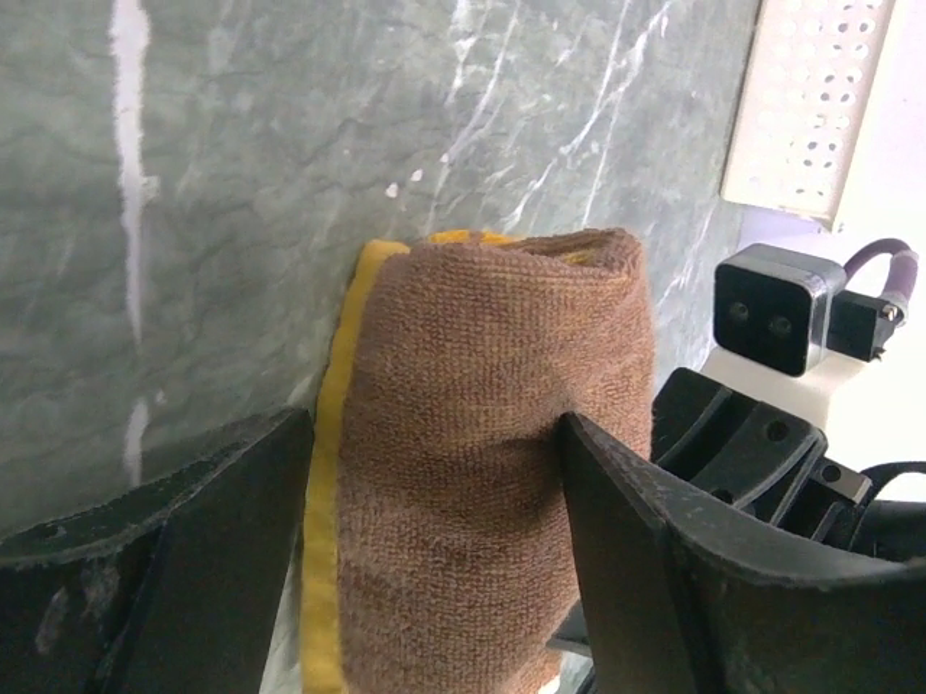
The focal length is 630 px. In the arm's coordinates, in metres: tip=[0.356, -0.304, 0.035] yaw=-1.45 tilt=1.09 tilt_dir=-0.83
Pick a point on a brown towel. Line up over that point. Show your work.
Brown towel: at (504, 339)
Where the gripper would land: (432, 424)
Offset right in the picture ~ 0.000 m
Offset up in the picture ~ 0.025 m
Picture right, in the arm's axes = (cos(yaw), sin(yaw)) = (cos(-1.45), sin(-1.45)) = (0.121, -0.993)
Picture up, in the arm's axes = (-sin(yaw), cos(yaw)) = (0.993, 0.121)
Move = offset right * picture right + offset up * picture up = 0.000 * (0.121, -0.993) + 0.025 * (0.993, 0.121) = (0.025, 0.003) m
New position = tip + move = (0.356, -0.304) + (0.025, 0.003) = (0.381, -0.301) m
Distance to move = sqrt(0.025**2 + 0.003**2) = 0.025 m
Lined up before the move (within 0.02 m)? 0.025 >= 0.02, so no
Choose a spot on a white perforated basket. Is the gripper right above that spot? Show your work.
White perforated basket: at (819, 36)
Where the gripper would land: (432, 424)
Offset right in the picture ~ 0.402 m
Offset up in the picture ~ 0.125 m
Picture right, in the arm's axes = (cos(yaw), sin(yaw)) = (cos(-1.45), sin(-1.45)) = (0.121, -0.993)
Picture up, in the arm's axes = (-sin(yaw), cos(yaw)) = (0.993, 0.121)
Move = offset right * picture right + offset up * picture up = 0.402 * (0.121, -0.993) + 0.125 * (0.993, 0.121) = (0.173, -0.384) m
New position = tip + move = (0.356, -0.304) + (0.173, -0.384) = (0.529, -0.688) m
Distance to move = sqrt(0.173**2 + (-0.384)**2) = 0.421 m
Lined up (within 0.02 m)? 0.421 >= 0.02, so no
